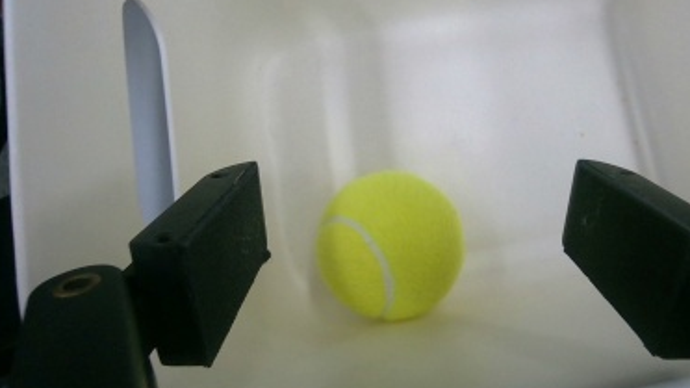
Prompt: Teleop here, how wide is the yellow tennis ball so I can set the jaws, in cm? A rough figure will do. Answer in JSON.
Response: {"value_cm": 7}

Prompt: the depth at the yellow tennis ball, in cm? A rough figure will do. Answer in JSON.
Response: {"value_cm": 19}

